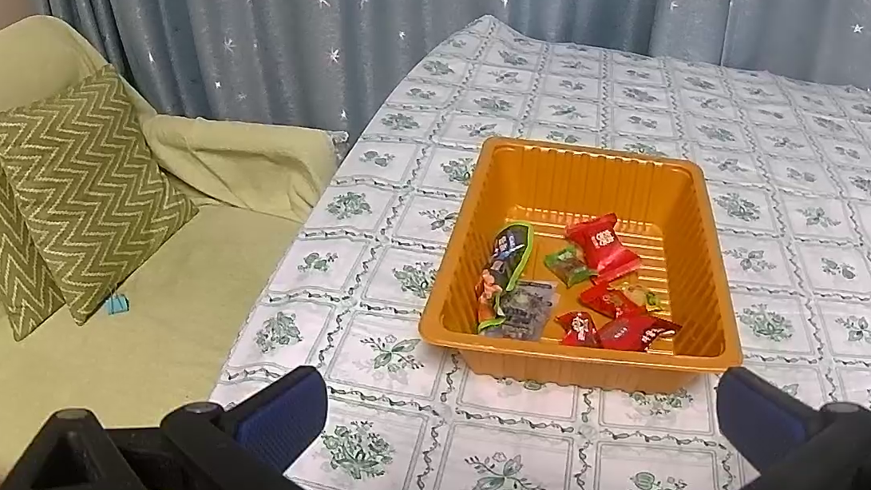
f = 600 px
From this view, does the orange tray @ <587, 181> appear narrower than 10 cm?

No

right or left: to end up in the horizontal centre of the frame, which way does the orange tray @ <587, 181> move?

Left

